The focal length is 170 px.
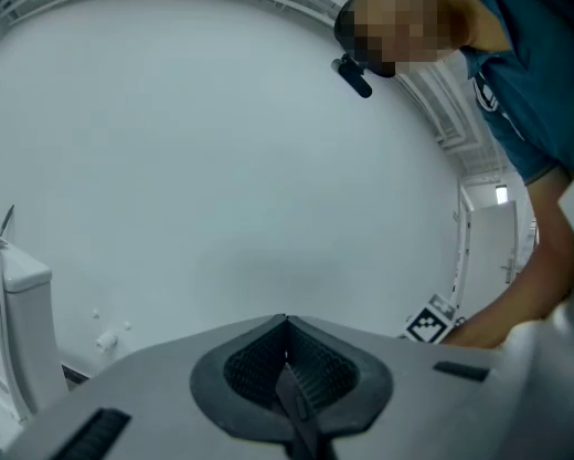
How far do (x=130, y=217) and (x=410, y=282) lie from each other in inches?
66.51

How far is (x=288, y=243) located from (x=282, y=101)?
68.6 centimetres

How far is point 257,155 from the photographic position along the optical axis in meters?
0.653

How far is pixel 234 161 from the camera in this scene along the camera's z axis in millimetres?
619

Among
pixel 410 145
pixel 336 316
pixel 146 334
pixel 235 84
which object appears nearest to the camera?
pixel 146 334

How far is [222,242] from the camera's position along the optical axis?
0.603 meters

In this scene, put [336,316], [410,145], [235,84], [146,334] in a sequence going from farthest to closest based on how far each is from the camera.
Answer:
[410,145] → [336,316] → [235,84] → [146,334]

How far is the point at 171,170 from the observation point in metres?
0.529

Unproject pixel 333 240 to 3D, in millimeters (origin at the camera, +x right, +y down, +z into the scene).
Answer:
(228, 51, 791)

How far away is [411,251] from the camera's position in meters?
1.074

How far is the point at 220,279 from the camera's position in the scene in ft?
1.956

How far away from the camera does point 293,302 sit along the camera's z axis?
0.713 m

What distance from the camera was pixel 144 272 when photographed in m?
0.484

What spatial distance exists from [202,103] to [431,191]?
5.966 ft

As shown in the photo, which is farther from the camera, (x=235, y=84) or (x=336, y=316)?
(x=336, y=316)

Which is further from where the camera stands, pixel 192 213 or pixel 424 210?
pixel 424 210

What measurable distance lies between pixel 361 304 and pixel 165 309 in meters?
0.973

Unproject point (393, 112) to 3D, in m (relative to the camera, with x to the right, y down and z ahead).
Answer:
(0.866, -0.957, 1.062)

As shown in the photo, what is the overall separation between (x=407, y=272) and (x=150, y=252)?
1.516 m

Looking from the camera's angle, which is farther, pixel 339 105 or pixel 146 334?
pixel 339 105

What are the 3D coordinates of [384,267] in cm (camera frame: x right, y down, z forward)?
(61.1, 22.9, 94.6)

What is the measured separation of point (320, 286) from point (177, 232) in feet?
2.167

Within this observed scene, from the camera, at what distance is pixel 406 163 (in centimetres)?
108.1
